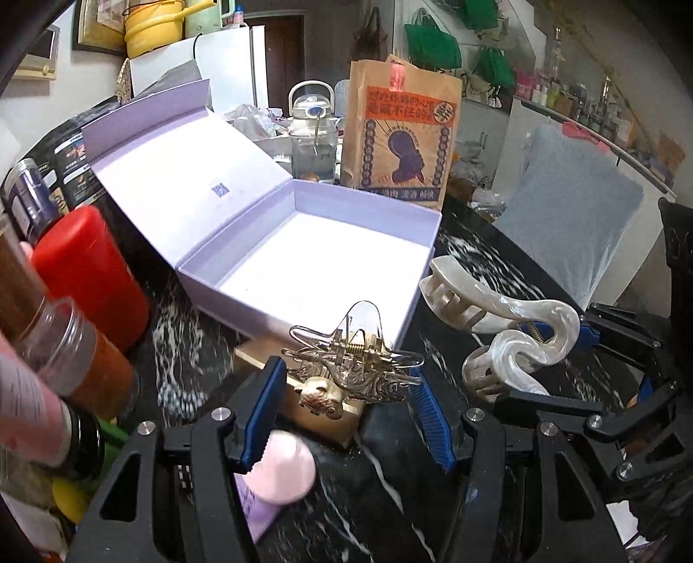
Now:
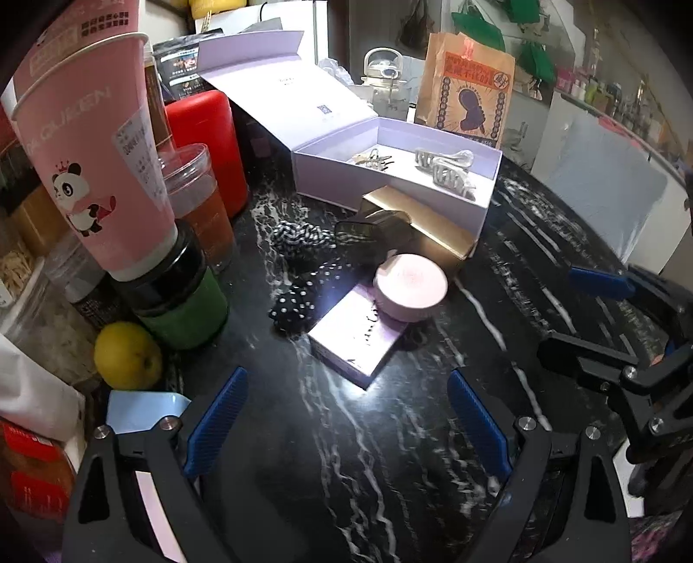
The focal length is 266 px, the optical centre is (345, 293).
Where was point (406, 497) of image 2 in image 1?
out of view
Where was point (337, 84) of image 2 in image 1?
[245, 143]
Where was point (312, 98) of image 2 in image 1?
[208, 175]
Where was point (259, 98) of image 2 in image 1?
[144, 192]
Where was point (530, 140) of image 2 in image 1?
[490, 151]
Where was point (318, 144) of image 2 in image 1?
[208, 246]
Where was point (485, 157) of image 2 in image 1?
[421, 222]
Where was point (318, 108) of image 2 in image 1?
[213, 190]
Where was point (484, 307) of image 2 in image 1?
[382, 466]
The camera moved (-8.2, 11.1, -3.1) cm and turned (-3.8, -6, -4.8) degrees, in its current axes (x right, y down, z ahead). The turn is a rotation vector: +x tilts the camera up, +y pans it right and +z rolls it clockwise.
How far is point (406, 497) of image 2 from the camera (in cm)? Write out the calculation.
Same point in image 1: out of view, so can't triangulate
Depth by eye ≈ 12.2 cm
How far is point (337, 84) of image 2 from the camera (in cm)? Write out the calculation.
Same point in image 1: (245, 143)
Lens distortion: too large to triangulate
Depth by eye ≈ 36.4 cm
